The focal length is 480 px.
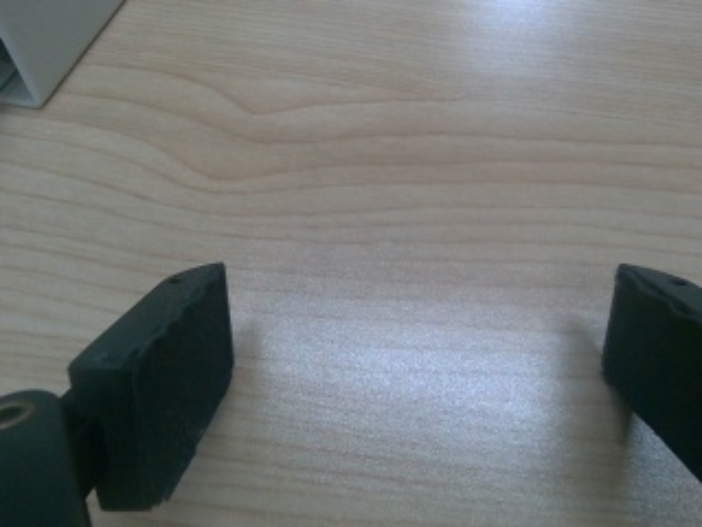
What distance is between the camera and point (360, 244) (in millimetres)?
119

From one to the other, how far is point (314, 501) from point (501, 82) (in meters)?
0.125

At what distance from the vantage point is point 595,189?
12.4cm

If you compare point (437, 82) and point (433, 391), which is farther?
point (437, 82)

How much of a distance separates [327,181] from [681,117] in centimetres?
10.5

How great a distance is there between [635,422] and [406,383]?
0.049 meters

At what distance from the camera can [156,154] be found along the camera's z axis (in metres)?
0.135

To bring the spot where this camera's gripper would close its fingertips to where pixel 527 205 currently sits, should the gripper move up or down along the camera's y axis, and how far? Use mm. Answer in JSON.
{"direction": "up", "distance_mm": 22}

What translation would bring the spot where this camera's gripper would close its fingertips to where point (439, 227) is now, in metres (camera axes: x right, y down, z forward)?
(0.008, -0.016, 0.009)

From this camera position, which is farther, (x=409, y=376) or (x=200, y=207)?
(x=200, y=207)

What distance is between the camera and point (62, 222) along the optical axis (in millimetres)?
126

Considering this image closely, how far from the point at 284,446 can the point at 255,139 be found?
3.27 inches

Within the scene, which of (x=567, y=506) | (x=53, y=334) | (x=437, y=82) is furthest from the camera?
(x=437, y=82)

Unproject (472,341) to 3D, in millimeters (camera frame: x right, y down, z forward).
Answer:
(28, 18, 106)

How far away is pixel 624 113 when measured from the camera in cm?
13.5

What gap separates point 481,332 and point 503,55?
0.306 feet

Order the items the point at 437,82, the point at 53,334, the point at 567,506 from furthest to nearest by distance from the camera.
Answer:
the point at 437,82, the point at 53,334, the point at 567,506

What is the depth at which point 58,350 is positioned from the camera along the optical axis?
11.0 centimetres

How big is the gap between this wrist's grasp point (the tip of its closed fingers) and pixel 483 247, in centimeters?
2.2

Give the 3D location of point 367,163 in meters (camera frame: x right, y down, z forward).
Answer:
(0.005, -0.027, 0.131)

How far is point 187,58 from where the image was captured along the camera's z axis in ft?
0.505

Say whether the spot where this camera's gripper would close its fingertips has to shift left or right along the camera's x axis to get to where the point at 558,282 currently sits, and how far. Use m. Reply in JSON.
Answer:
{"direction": "right", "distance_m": 0.035}

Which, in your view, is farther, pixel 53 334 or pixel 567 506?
pixel 53 334

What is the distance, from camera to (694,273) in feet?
0.367

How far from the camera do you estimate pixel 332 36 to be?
156 millimetres

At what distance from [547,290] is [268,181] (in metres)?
0.077

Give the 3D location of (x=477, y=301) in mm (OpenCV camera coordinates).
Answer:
(30, 9, 111)
